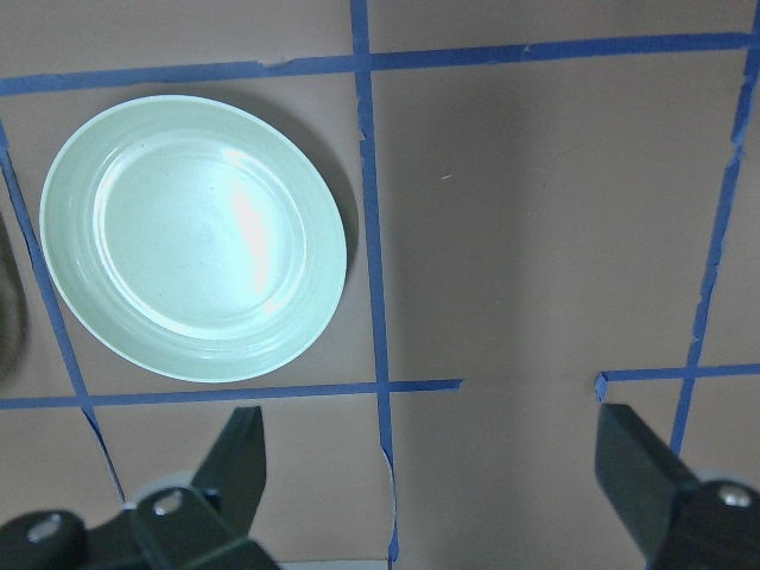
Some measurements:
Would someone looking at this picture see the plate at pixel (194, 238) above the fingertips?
yes
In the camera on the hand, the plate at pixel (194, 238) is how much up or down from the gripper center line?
0.9 inches up
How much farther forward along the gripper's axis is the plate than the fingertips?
about 8.8 inches
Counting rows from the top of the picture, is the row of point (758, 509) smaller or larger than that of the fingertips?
larger
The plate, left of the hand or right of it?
left
